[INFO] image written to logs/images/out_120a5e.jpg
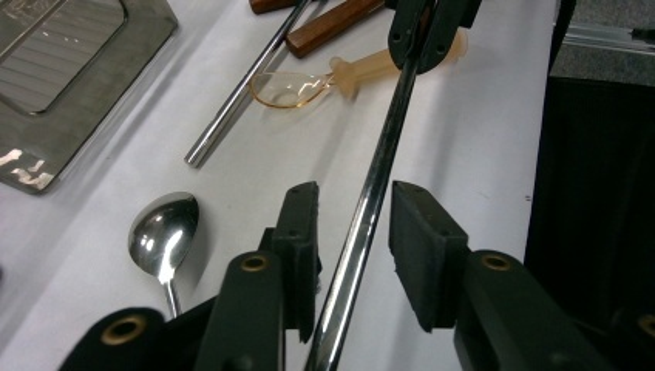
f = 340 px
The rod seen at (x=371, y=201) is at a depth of 9 cm.
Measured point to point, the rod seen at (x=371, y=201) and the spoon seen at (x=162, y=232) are 12 cm apart.
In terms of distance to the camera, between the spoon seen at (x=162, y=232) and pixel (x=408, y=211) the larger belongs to the spoon seen at (x=162, y=232).
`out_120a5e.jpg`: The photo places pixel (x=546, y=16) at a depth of 21 cm.
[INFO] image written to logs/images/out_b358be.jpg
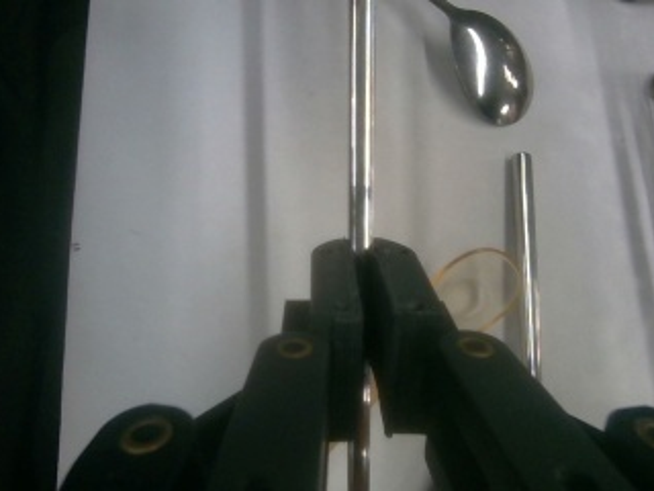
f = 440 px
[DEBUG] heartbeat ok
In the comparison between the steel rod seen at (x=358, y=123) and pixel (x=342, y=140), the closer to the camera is the steel rod seen at (x=358, y=123).
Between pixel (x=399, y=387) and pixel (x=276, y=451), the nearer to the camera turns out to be pixel (x=276, y=451).
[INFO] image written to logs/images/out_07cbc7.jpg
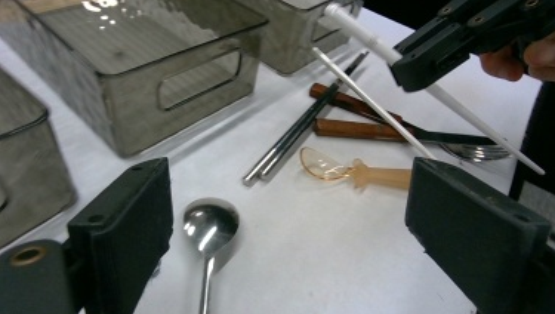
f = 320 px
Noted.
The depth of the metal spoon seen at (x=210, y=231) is 20 cm.
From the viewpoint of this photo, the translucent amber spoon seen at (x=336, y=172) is 27 cm away.
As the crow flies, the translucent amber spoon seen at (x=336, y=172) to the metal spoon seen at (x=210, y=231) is 12 cm.
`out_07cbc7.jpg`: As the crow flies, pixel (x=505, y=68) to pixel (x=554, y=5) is 5 cm.
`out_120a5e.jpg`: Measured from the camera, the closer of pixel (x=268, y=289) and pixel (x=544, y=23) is pixel (x=268, y=289).
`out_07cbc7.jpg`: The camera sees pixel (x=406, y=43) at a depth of 20 cm.
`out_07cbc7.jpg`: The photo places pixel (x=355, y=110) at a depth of 33 cm.
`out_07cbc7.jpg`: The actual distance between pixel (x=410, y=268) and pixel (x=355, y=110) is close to 16 cm.
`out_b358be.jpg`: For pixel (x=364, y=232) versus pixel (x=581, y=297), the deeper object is pixel (x=581, y=297).
